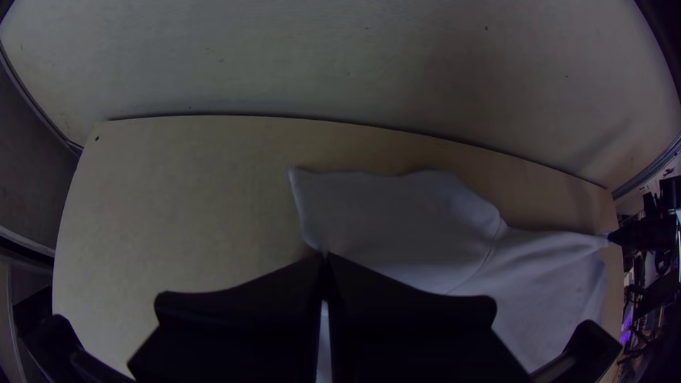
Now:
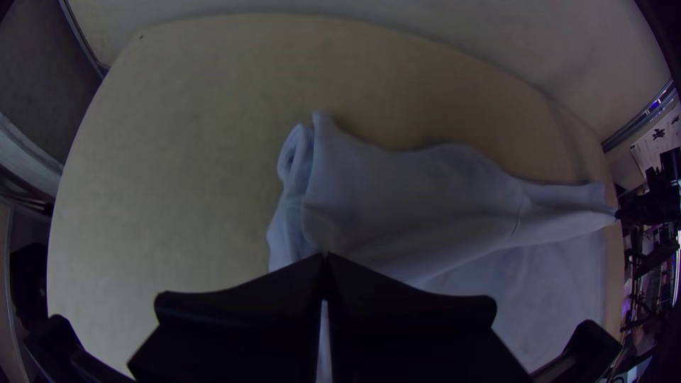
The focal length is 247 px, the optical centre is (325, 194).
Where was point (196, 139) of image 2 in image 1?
hidden
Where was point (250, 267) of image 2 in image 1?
out of view
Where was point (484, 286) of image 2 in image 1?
out of view
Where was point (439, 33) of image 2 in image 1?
[461, 126]
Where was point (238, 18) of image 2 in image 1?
[200, 123]
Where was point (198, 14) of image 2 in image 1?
[156, 106]
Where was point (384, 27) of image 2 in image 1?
[391, 124]
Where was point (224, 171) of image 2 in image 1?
hidden
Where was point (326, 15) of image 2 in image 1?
[315, 111]
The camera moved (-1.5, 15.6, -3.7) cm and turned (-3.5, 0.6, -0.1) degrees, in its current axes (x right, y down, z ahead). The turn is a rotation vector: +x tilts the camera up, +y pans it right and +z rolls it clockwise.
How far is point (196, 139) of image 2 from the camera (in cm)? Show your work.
In image 1: hidden, so can't triangulate
Depth ≈ 19.2 cm
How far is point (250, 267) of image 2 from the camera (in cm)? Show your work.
In image 1: out of view, so can't triangulate
Depth ≈ 16.7 cm
